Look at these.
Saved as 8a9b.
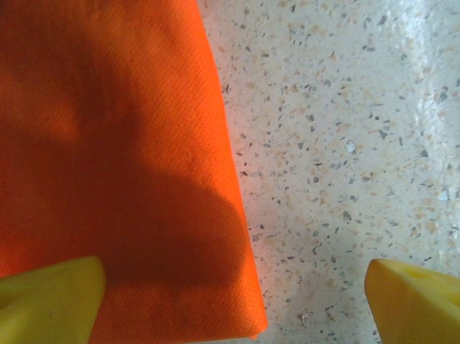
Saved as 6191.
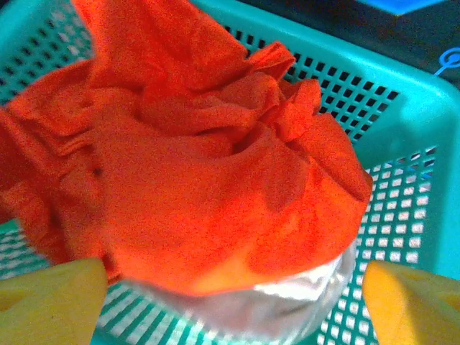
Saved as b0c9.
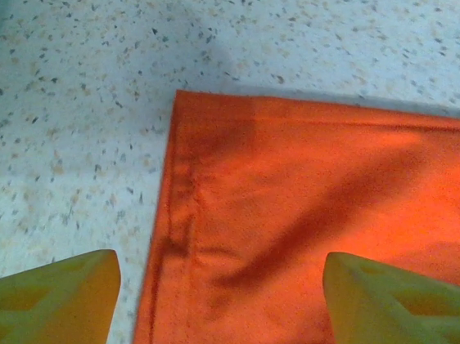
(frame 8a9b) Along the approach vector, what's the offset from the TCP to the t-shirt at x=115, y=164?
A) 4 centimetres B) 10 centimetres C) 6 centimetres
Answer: A
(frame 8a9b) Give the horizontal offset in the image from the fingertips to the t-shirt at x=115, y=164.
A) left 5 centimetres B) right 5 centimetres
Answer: A
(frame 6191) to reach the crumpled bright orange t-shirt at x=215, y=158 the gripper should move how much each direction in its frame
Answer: left 1 centimetre, then up 1 centimetre, then forward 8 centimetres
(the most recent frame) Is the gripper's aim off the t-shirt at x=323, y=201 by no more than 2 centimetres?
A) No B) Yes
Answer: A
